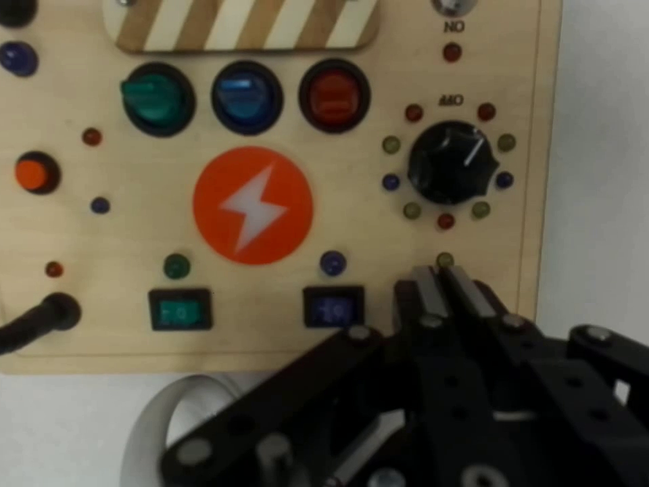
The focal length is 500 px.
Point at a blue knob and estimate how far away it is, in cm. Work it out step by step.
Location: (17, 55)
Endpoints: (17, 41), (17, 76)
Size in the image = 76 - 41 = 35 px
True size: about 1.0 cm
Distance = focal length * true size / size in the image = 500 * 1.0 / 35 = 14.3 cm
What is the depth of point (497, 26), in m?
0.151
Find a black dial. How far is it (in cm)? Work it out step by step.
Location: (453, 164)
Endpoints: (412, 182), (490, 145)
Size in the image = sqrt((490 - 412)^2 + (182 - 145)^2) = 86 px
True size: about 2.6 cm
Distance = focal length * true size / size in the image = 500 * 2.6 / 86 = 15.1 cm
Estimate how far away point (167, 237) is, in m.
0.170
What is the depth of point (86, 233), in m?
0.172
